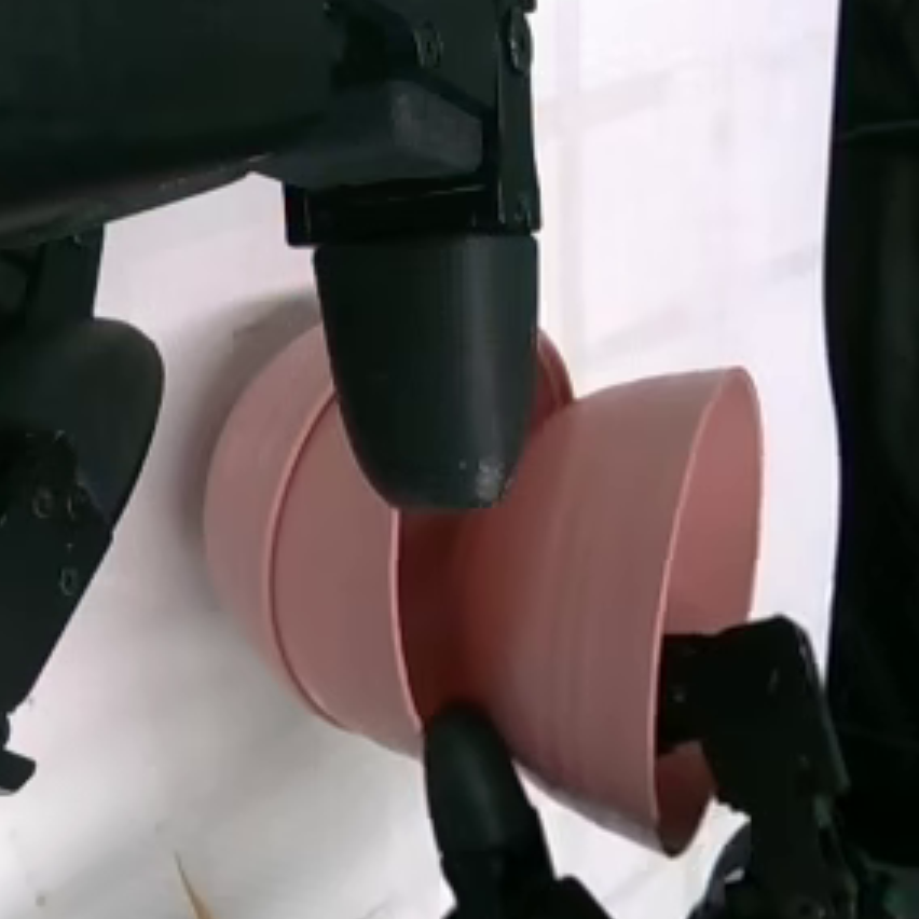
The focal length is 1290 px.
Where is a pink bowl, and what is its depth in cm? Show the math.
Position in the image: (619, 545)
Edge pixels: (559, 793), (644, 381)
Span in pixels = sqrt((644 - 559)^2 + (793 - 381)^2) = 421 px
Real span: about 10.0 cm
Distance from the camera = focal length * real span / span in pixels = 1290 * 10.0 / 421 = 30.6 cm
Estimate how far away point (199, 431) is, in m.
0.352
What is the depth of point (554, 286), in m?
0.445
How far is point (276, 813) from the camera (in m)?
0.414
